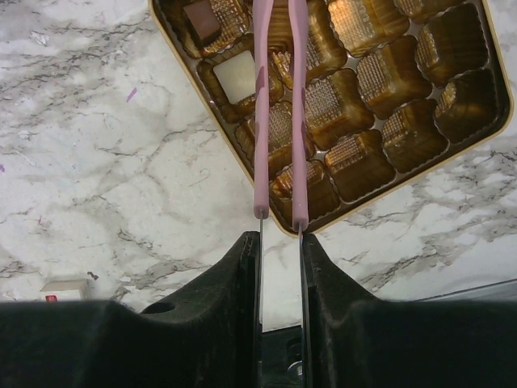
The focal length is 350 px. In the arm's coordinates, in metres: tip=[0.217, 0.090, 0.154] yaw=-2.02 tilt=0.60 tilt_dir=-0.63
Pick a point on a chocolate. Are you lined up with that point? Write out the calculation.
Chocolate: pixel (203, 22)
Spot straight below the gripper: (270, 179)
Gap right in the image: about -0.037 m
Gap up in the image: about 0.102 m
Image right, in the arm's axes = (cos(yaw), sin(yaw)) = (cos(-2.02), sin(-2.02)) = (-0.434, -0.901)
Image up, in the arm's axes = (-sin(yaw), cos(yaw)) = (0.901, -0.434)
Move = gap right * image right + gap up * image up = -0.037 * (-0.434, -0.901) + 0.102 * (0.901, -0.434) = (0.108, -0.011) m
New position = tip + move = (0.217, 0.090) + (0.108, -0.011) = (0.325, 0.079) m
Length of the move = sqrt(0.108^2 + (-0.011)^2) = 0.109 m
Lined up (within 0.02 m)? 0.109 >= 0.02, so no
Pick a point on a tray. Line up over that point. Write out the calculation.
Tray: pixel (409, 101)
Spot straight below the gripper: (270, 179)
Gap right in the image: about 0.096 m
Gap up in the image: about 0.054 m
Image right, in the arm's axes = (cos(yaw), sin(yaw)) = (cos(-2.02), sin(-2.02)) = (-0.434, -0.901)
Image up, in the arm's axes = (-sin(yaw), cos(yaw)) = (0.901, -0.434)
Move = gap right * image right + gap up * image up = 0.096 * (-0.434, -0.901) + 0.054 * (0.901, -0.434) = (0.007, -0.110) m
New position = tip + move = (0.217, 0.090) + (0.007, -0.110) = (0.224, -0.020) m
Length of the move = sqrt(0.007^2 + (-0.110)^2) = 0.110 m
Lined up to begin with (within 0.02 m)? 0.110 >= 0.02, so no
